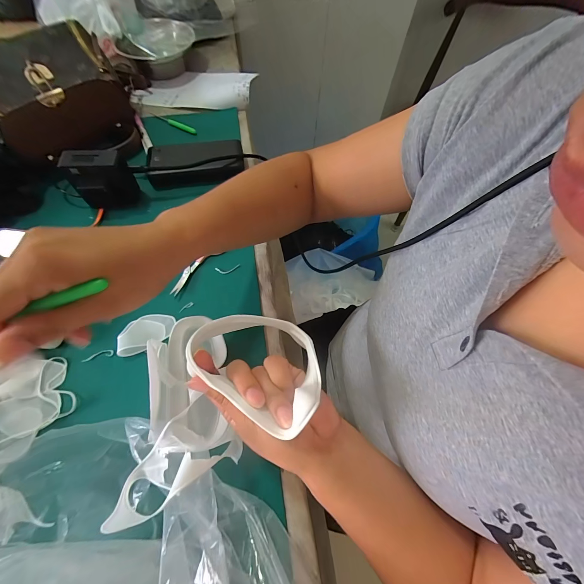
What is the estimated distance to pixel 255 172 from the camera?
0.971 feet

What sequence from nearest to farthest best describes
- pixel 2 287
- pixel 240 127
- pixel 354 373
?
pixel 2 287 → pixel 354 373 → pixel 240 127

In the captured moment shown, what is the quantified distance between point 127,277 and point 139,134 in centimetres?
44.2

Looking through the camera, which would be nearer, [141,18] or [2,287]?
[2,287]

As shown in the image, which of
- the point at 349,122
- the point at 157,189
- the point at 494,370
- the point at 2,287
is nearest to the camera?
the point at 2,287

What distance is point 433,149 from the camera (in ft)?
0.77

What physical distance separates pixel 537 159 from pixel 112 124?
0.59 meters

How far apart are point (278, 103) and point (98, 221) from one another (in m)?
0.83

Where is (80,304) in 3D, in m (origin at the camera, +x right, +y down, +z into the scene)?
(-0.135, 0.008, 0.173)

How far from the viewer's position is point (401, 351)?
0.775 feet

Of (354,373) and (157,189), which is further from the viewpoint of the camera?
(157,189)

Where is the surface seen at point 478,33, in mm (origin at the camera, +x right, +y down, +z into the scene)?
(772, -1066, 1121)

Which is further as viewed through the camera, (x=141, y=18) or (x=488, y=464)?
(x=141, y=18)

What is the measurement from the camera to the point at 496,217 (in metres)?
0.19

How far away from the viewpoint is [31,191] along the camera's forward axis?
0.45 m

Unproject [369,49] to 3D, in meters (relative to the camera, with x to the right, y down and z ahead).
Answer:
(0.258, -0.809, 0.904)

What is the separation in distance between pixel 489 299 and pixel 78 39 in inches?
28.34

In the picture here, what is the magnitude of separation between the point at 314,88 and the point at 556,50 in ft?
3.38

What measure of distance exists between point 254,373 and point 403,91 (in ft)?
4.81

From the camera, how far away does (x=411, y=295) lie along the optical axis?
24.0 cm

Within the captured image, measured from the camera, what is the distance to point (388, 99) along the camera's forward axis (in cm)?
117.9

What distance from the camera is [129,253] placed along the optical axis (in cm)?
18.0

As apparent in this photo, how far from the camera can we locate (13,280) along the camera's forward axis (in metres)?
0.15
